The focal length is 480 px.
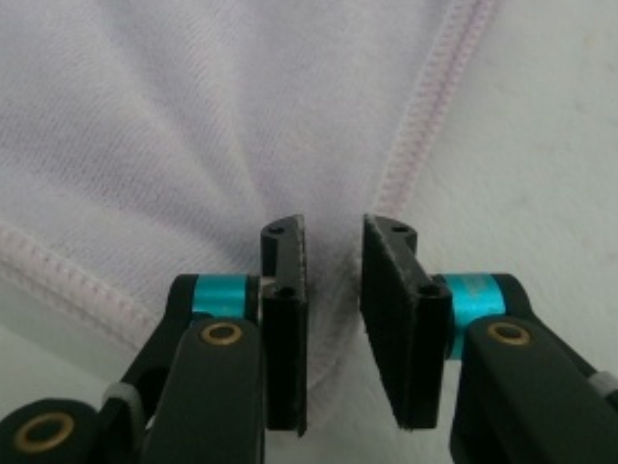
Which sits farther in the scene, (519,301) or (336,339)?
(336,339)

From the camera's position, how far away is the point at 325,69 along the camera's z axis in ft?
0.52

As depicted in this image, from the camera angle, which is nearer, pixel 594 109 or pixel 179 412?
pixel 179 412

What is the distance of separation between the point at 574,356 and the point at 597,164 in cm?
9.5

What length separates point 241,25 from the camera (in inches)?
6.62

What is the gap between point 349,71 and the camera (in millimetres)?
156

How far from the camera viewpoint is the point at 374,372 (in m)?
0.11

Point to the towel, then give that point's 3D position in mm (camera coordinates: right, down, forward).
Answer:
[91, 109], at (-66, -37, 143)

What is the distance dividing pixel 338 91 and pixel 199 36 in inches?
2.12

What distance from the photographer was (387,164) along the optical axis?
0.429 ft

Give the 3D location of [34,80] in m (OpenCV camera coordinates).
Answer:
(-0.090, -0.050, 0.153)

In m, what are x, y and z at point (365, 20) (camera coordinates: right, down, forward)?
(0.019, -0.073, 0.168)

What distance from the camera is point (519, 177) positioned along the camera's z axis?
0.14m

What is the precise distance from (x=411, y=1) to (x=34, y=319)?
6.19 inches

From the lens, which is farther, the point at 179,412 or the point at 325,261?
the point at 325,261

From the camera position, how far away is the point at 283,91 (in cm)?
15.2

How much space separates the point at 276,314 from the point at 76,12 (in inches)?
6.00

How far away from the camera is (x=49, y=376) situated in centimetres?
11.4
